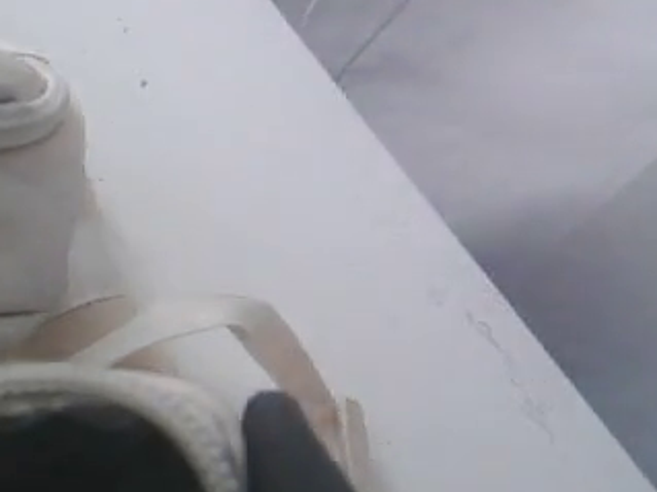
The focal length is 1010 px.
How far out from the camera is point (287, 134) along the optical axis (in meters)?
0.525

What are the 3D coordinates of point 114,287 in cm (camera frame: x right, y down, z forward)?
(-8.8, 1.7, 41.4)

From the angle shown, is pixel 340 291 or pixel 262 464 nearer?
pixel 262 464

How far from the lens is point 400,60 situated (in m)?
0.601

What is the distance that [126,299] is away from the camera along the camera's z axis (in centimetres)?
38.8

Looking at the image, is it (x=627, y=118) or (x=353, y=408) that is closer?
(x=353, y=408)

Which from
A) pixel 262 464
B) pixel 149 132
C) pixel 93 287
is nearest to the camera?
pixel 262 464

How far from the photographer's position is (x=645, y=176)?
0.529 metres

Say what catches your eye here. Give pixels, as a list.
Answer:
- cream webbing handle (215, 332)

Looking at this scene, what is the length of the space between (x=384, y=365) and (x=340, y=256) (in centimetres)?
5.9

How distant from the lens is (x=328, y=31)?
0.626 metres

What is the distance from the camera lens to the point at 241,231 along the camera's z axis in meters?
0.470

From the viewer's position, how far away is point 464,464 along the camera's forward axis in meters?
0.455

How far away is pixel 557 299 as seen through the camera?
585 millimetres

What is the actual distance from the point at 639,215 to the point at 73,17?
0.303 metres

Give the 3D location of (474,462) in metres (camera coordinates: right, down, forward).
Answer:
(0.063, 0.094, 0.459)

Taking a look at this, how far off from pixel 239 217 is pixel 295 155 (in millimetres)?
60

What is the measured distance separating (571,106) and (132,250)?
24.7cm
